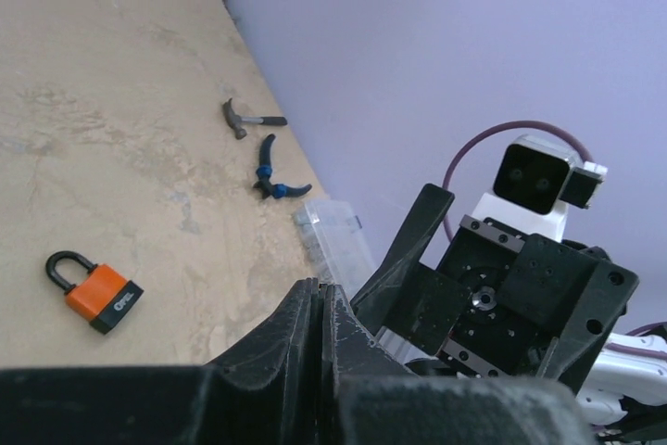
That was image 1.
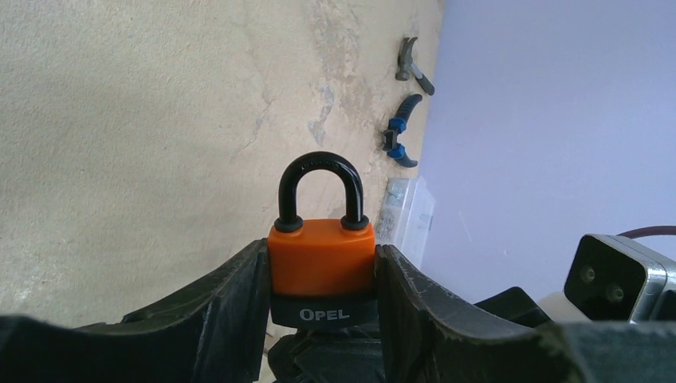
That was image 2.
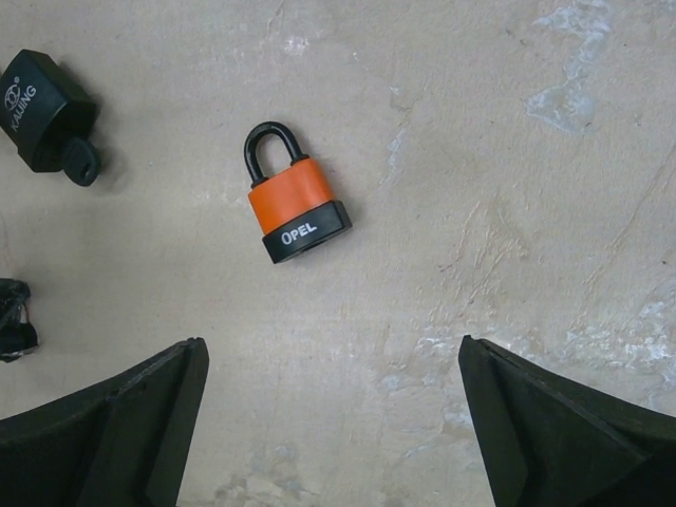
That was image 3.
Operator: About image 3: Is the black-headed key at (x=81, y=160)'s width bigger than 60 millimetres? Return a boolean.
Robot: false
